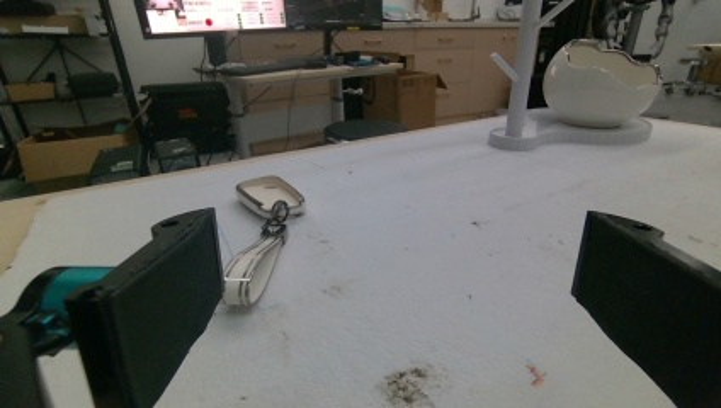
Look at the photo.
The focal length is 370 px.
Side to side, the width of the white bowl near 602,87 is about 5 in.
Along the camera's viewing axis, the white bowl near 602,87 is 18 in out.
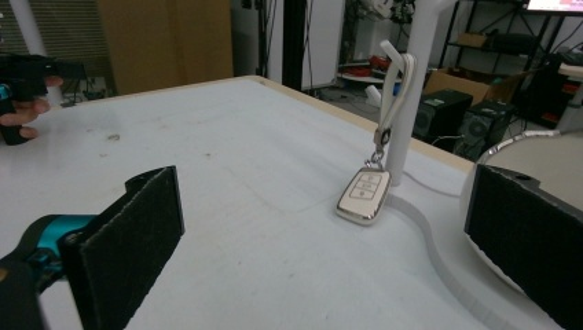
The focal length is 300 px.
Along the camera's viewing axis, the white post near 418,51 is 10 in out.
